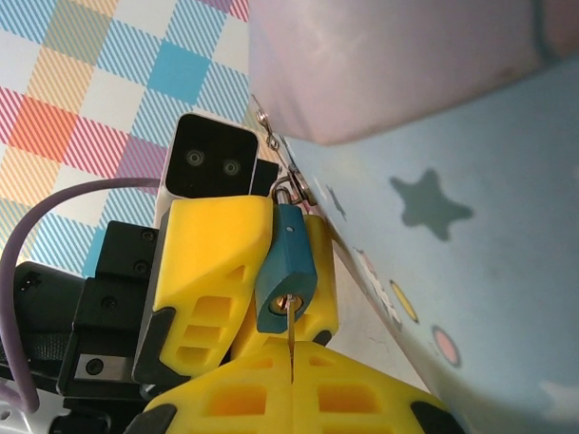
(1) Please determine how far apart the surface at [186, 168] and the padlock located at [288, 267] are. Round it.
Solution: ~11 centimetres
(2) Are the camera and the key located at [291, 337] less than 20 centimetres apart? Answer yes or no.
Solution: yes
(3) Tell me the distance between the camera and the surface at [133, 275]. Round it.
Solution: ~15 centimetres
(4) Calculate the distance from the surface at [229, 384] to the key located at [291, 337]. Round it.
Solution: ~2 centimetres
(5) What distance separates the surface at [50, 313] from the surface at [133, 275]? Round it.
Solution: ~8 centimetres
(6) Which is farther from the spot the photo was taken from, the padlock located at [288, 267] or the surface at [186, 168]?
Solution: the surface at [186, 168]
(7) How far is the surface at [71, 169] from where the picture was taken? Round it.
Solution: ~63 centimetres
